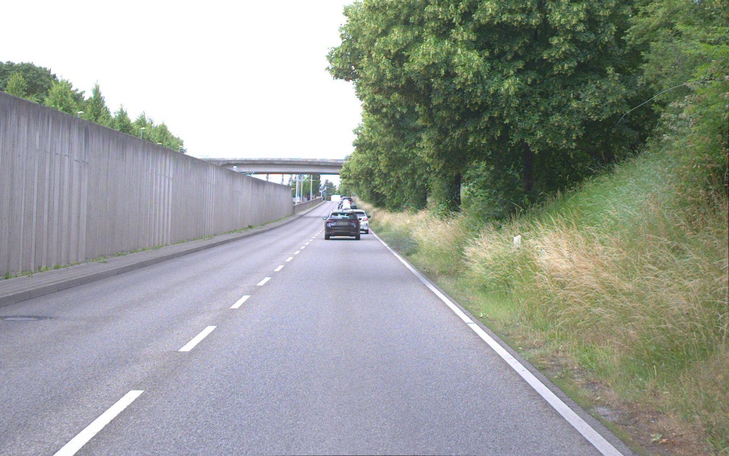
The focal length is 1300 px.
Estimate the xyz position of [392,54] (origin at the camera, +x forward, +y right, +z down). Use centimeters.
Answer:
(2783, 64, -359)

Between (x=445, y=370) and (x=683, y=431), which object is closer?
(x=683, y=431)

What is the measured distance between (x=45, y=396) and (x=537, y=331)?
7020 millimetres

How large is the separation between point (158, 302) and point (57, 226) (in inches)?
258

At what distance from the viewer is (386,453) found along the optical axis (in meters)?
8.26

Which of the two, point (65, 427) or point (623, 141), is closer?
point (65, 427)

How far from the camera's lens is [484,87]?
2630 cm

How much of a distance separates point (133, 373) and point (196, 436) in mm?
3464

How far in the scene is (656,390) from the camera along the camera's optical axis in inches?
424

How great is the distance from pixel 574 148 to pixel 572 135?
0.90ft

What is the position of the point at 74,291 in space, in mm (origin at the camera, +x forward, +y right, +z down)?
(23375, -5166, 1214)

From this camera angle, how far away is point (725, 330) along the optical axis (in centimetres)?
1131

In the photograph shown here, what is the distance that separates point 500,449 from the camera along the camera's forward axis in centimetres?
834

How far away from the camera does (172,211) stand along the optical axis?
4315cm

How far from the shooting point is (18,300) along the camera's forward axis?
19.9m

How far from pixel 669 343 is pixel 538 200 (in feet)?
52.4

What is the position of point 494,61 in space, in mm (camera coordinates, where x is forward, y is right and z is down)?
(26010, 2641, -3213)

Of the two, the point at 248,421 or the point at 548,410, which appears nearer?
the point at 248,421

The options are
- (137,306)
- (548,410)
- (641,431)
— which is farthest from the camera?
(137,306)

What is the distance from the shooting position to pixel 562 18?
26.1 metres

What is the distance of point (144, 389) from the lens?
10897 millimetres

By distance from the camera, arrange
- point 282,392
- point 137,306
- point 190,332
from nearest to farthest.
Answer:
point 282,392, point 190,332, point 137,306

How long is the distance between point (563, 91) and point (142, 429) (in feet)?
63.0
